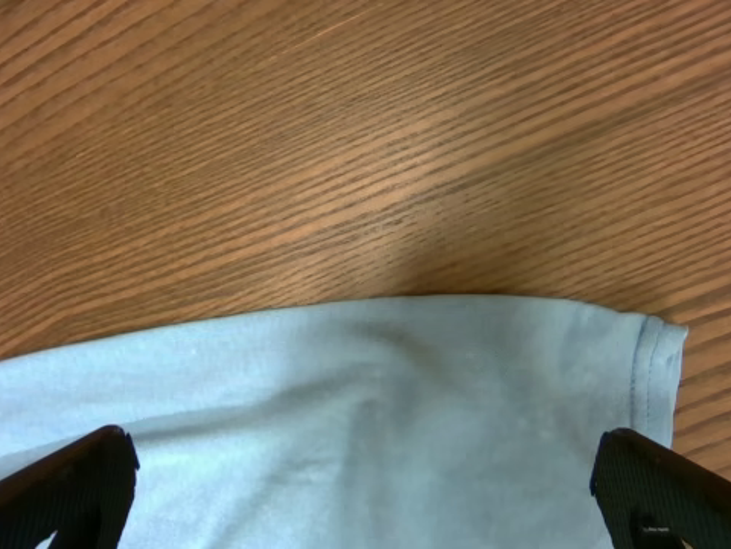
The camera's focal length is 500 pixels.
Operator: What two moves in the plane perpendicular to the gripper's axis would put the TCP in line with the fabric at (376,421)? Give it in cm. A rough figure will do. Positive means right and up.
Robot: [1, -8]
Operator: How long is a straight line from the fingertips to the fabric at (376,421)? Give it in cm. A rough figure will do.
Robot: 14
